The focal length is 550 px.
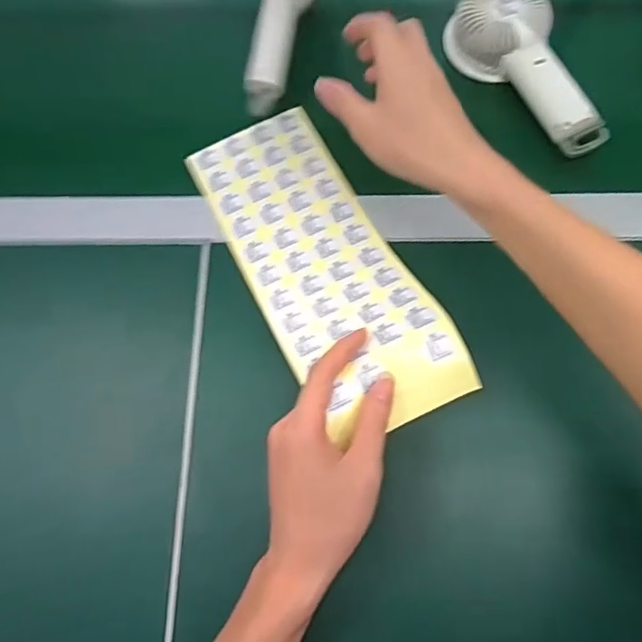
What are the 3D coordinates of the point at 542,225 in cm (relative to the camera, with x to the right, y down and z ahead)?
(12.6, -5.5, 30.6)

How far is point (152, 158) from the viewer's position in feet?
2.688

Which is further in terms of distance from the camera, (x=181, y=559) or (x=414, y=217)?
(x=414, y=217)

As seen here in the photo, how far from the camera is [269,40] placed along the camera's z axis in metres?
0.459

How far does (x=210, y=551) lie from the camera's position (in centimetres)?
42.9

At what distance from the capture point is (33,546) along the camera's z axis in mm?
1147

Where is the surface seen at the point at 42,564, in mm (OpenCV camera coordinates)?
(-559, 488, 1141)

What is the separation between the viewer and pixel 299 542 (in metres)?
0.330

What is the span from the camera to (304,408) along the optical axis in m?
0.345

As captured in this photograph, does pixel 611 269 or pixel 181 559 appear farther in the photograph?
pixel 181 559

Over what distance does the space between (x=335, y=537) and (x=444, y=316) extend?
163 mm

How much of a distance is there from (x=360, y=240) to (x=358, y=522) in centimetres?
21.7

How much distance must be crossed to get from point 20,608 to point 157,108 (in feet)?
3.170

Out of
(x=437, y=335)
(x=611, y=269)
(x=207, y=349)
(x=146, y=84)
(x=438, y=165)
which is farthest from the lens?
(x=146, y=84)

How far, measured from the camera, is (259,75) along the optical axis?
0.461 m

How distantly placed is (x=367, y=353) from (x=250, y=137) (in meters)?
0.230

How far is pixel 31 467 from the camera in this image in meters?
1.140

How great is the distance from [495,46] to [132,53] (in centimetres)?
53.1

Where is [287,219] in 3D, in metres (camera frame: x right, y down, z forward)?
(-0.027, -0.087, 0.461)

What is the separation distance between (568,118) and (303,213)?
0.237 metres

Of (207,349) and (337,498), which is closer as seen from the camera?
(337,498)

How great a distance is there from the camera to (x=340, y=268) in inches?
17.05

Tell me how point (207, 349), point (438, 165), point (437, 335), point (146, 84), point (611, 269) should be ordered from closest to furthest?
1. point (611, 269)
2. point (438, 165)
3. point (437, 335)
4. point (207, 349)
5. point (146, 84)
